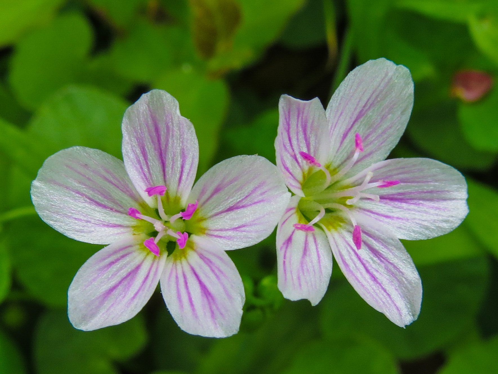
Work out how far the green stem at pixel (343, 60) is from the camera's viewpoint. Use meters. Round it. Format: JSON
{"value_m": 0.07}
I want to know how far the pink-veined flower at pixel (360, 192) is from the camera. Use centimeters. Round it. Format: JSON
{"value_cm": 6}
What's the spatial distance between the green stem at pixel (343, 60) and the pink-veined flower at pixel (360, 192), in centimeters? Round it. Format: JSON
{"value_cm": 2}
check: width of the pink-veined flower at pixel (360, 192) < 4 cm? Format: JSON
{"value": true}
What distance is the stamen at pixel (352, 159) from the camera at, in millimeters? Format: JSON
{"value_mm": 55}
